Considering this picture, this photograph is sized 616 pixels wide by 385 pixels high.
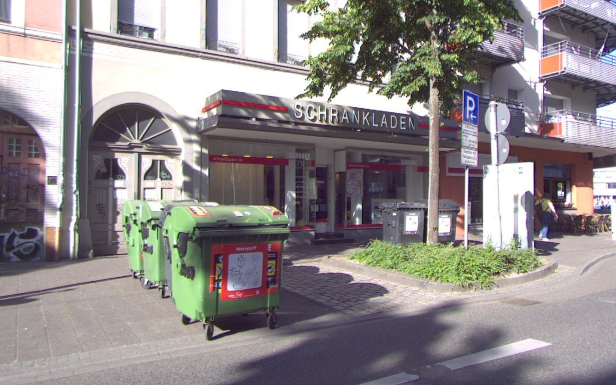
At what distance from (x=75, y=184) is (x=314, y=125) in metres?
6.33

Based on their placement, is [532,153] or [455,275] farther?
[532,153]

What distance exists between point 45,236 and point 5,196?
1.25 meters

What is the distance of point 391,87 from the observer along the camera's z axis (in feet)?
38.2

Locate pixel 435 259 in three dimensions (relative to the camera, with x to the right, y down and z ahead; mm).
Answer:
(2366, 1207, 8554)

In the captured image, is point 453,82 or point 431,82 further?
point 453,82

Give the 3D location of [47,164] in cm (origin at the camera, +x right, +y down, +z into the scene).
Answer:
(-613, -64, 1037)

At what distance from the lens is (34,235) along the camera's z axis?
1047cm

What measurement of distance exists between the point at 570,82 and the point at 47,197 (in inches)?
900

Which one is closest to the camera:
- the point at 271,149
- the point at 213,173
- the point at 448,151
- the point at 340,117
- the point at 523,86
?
the point at 340,117

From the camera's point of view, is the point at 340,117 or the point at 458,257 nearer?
the point at 458,257

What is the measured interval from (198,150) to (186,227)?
7.84 meters

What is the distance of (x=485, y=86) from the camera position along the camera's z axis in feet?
62.5

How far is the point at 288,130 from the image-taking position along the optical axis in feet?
40.3

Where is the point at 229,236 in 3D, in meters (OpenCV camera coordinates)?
(-0.89, 0.47, 5.05)

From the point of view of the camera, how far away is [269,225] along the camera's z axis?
211 inches

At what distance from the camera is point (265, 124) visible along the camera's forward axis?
11798 mm

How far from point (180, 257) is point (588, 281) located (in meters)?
7.72

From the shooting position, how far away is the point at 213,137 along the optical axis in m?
12.7

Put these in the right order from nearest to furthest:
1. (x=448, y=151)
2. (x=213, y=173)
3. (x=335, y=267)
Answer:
(x=335, y=267) → (x=213, y=173) → (x=448, y=151)

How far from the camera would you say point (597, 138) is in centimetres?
2119

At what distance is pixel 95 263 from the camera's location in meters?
9.70

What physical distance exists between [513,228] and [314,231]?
19.1 feet
